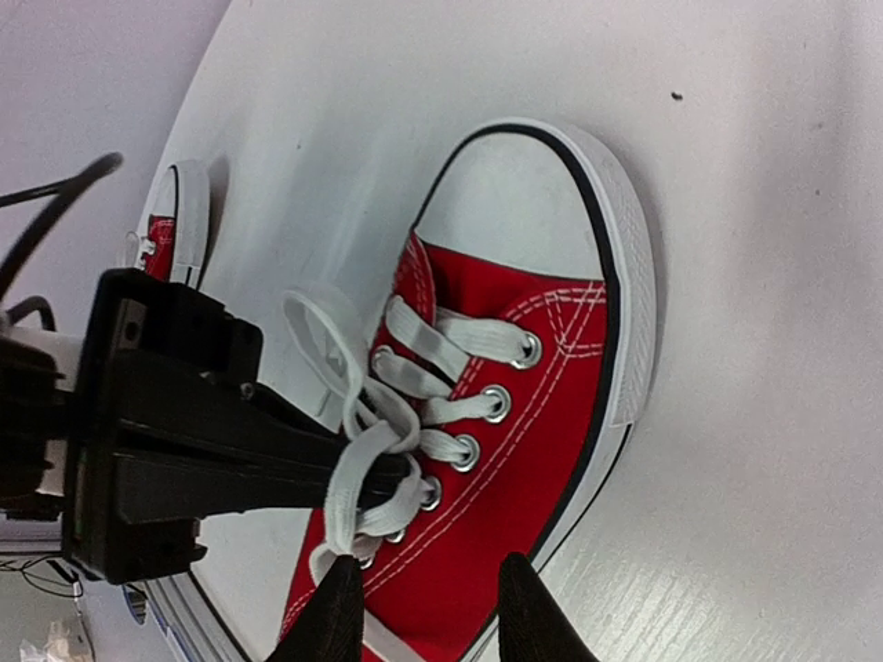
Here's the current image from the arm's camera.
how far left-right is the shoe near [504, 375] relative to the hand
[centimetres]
1.7 to the right
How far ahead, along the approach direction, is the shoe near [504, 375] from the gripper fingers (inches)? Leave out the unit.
1.8
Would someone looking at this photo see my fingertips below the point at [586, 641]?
no
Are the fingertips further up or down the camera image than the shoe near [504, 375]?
down
